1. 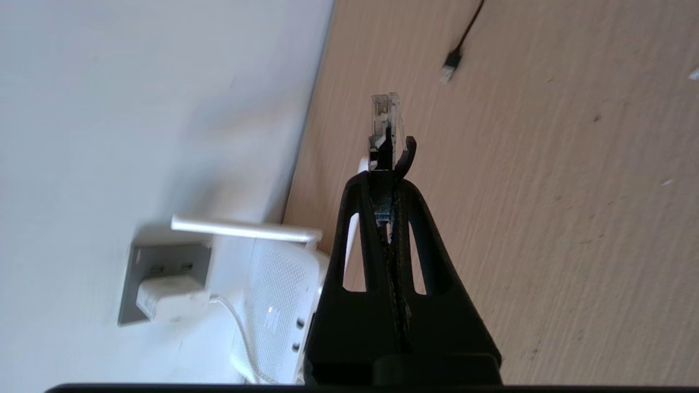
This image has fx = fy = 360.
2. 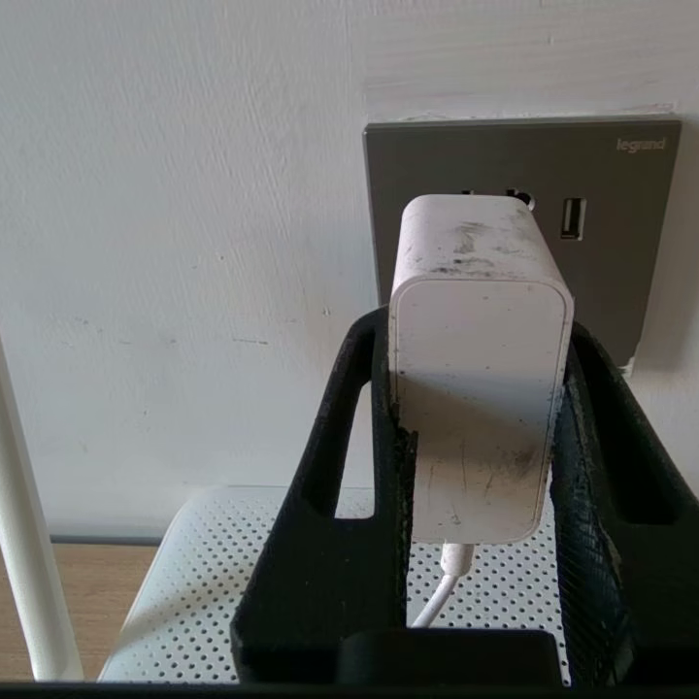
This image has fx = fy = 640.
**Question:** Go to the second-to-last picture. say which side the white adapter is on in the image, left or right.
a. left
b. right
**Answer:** a.

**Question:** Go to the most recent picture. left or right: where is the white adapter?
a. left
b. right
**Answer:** b.

